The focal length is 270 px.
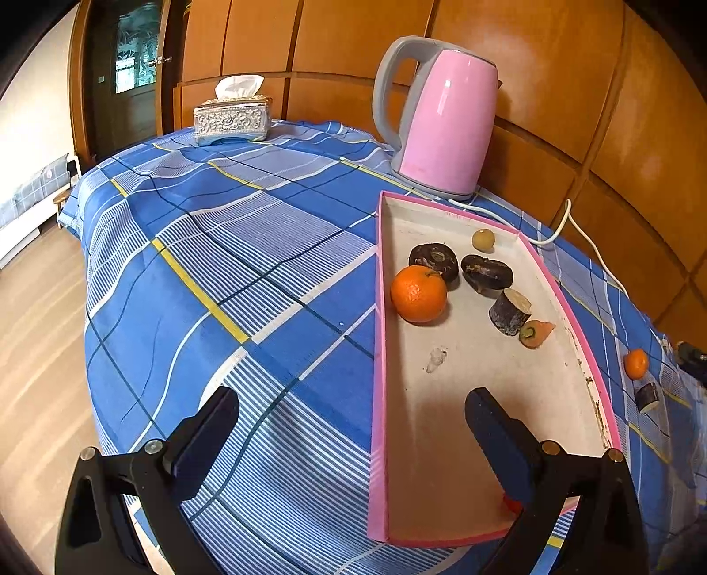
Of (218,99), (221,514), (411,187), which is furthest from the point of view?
(218,99)

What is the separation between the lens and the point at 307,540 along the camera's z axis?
10.0cm

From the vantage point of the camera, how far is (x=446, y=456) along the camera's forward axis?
0.422ft

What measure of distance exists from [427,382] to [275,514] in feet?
0.388

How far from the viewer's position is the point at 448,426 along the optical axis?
0.465 feet

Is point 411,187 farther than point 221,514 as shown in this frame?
Yes

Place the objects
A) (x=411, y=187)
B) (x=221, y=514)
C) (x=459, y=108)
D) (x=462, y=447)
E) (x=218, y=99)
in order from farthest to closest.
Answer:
(x=218, y=99) → (x=411, y=187) → (x=459, y=108) → (x=462, y=447) → (x=221, y=514)

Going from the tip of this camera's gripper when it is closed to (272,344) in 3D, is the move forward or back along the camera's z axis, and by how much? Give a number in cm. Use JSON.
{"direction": "forward", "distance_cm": 3.0}

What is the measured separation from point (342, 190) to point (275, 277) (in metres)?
0.193

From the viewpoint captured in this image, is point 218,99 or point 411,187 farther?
point 218,99

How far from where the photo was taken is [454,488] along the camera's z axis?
4.56 inches

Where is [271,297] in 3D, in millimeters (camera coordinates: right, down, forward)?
(-56, -8, 187)

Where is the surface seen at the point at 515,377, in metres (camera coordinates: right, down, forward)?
(0.123, 0.052, 0.172)

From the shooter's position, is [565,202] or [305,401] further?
[565,202]

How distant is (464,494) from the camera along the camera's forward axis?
11.4 cm

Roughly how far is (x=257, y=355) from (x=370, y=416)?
0.244 feet

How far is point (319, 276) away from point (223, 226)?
0.119 metres

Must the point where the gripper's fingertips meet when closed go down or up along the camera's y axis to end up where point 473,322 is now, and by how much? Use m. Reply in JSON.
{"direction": "up", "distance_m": 0.023}

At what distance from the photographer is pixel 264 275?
0.202 metres

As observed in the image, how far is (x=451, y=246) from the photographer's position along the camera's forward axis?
0.277 meters

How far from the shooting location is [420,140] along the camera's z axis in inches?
12.81

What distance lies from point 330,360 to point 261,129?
1.808 ft

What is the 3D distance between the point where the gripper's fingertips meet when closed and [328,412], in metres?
0.026

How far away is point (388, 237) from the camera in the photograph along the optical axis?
0.264 m

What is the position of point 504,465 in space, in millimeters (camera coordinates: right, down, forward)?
(50, 51, 67)

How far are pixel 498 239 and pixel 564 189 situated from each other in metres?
0.296

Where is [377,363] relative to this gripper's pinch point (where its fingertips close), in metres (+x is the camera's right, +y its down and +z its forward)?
(0.014, -0.004, 0.018)
